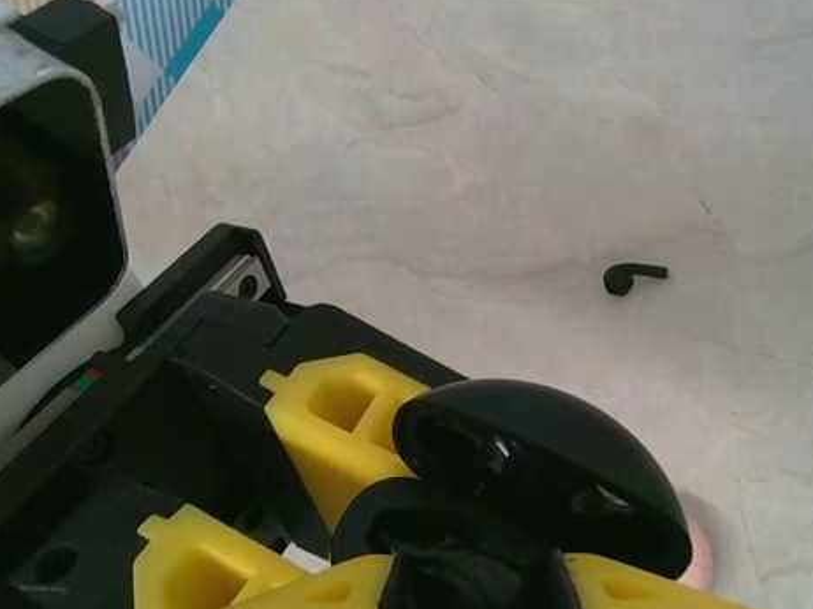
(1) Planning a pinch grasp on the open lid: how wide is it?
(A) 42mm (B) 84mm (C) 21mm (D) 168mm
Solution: (C) 21mm
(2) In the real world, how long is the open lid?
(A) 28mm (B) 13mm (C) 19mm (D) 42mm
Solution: (D) 42mm
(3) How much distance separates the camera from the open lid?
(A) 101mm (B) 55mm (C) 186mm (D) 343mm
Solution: (A) 101mm
